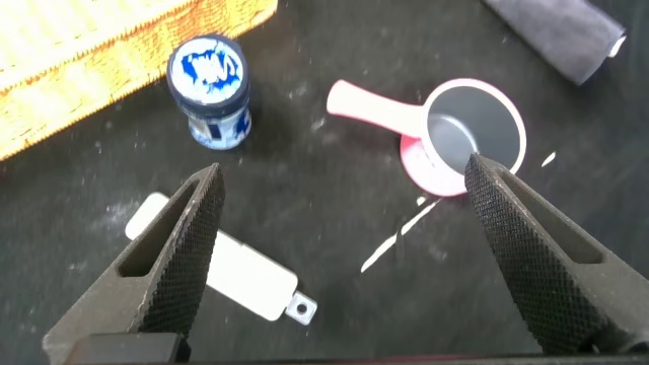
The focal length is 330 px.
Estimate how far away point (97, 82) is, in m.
0.232
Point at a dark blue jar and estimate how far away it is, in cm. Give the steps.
Location: (208, 80)
Edge pixels: (180, 106), (248, 78)
Size in the image = sqrt((248 - 180)**2 + (106 - 78)**2) = 74 px
True size ~ 4.5 cm
Depth = focal length * true size / size in the image = 330 * 4.5 / 74 = 20.1 cm
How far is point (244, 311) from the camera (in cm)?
24.1
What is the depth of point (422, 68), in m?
0.323
